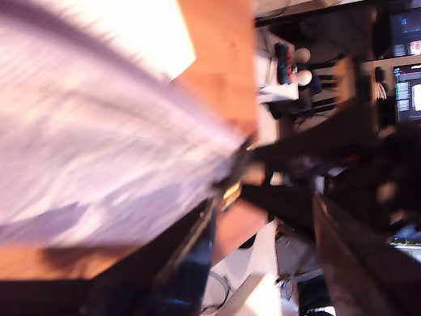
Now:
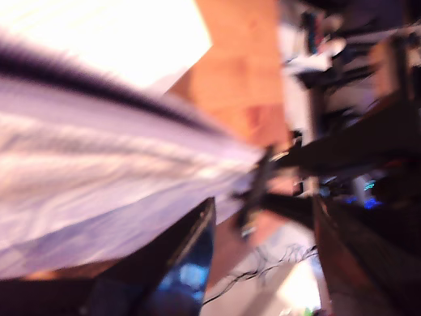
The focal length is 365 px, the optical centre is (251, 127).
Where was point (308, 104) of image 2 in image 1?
[278, 131]
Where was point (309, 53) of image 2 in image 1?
[280, 82]
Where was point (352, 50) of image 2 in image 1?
[321, 82]
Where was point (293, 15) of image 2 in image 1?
[267, 45]
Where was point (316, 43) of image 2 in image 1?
[288, 72]
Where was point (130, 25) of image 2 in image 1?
[125, 34]
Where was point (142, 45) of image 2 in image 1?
[134, 53]
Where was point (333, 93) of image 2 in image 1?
[302, 122]
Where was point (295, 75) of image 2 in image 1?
[267, 104]
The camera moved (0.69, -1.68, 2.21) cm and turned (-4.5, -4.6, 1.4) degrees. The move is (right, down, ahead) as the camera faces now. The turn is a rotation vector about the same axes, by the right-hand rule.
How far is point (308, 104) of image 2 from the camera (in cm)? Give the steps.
Same point in image 1: (278, 131)
Lens distortion: small
Without the rotation = (278, 131) rotated by (4.5, 4.6, -1.4) degrees = (308, 101)
Parallax in y = 101 − 104 = -3 px, too small to triangulate
Depth ≈ 270.9 cm
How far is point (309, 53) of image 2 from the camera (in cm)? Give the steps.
Same point in image 1: (280, 82)
Lens distortion: small
Without the rotation = (280, 82) rotated by (4.5, 4.6, -1.4) degrees = (309, 51)
Parallax in y = 51 − 53 = -2 px, too small to triangulate
Depth ≈ 161.2 cm
